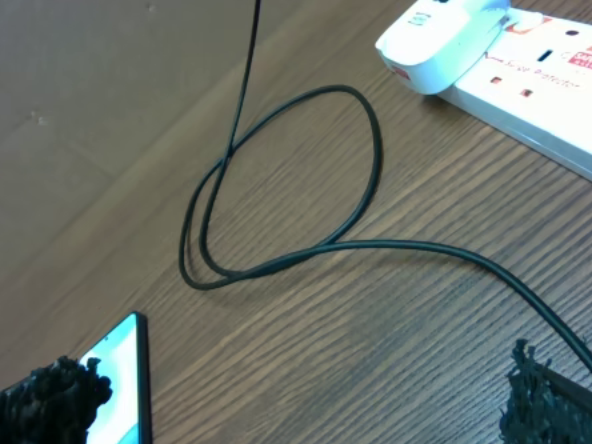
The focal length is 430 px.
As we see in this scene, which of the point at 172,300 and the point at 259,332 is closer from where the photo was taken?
the point at 259,332

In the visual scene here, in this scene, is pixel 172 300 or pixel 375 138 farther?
pixel 172 300

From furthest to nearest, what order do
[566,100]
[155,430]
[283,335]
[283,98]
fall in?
[283,98]
[155,430]
[283,335]
[566,100]

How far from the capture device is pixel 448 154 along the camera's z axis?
0.25m

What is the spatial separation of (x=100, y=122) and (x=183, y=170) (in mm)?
165

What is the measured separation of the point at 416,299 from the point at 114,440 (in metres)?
0.22

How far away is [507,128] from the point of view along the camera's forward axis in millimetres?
230

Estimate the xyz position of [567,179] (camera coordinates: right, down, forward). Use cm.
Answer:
(12.8, -2.0, 20.1)

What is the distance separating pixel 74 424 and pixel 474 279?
0.569ft

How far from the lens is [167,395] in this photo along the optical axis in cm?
28.8

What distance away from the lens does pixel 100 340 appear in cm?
37.9

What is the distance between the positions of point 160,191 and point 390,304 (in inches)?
13.09

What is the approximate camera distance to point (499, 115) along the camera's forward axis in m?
0.23

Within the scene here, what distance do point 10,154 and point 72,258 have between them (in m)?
0.15

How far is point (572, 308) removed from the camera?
0.558 ft

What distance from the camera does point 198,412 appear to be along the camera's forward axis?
0.26 meters

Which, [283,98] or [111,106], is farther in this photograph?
[111,106]

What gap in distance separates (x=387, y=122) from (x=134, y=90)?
369 mm

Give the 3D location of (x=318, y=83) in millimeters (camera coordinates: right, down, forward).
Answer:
(21, -128, 402)

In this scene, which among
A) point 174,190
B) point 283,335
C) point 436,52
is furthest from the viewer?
point 174,190

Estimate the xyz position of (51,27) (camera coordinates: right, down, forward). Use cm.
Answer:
(-27.1, -21.6, 48.4)

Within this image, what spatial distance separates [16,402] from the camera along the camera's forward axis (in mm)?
71

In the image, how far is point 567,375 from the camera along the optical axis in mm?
159
